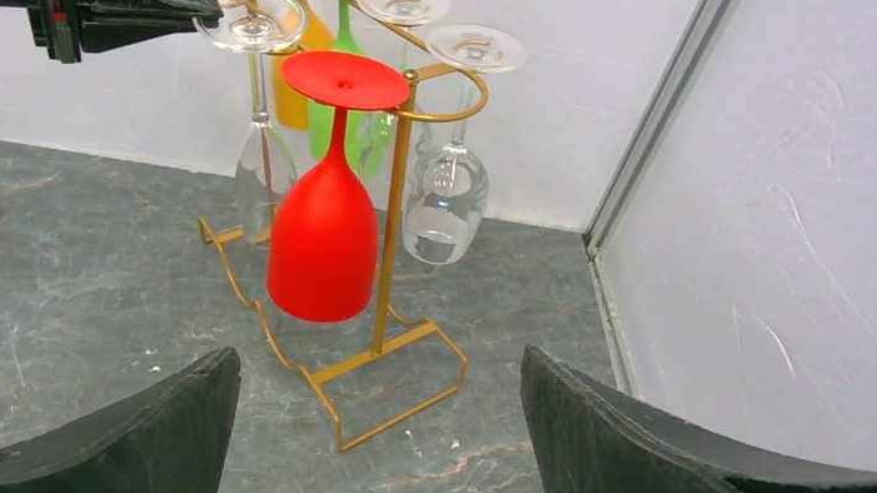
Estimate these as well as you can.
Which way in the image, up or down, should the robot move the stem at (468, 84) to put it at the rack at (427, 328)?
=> Down
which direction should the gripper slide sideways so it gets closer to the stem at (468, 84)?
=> Right
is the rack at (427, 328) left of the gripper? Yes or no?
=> No
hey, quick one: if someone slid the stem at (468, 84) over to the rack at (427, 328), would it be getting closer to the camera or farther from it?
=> Farther
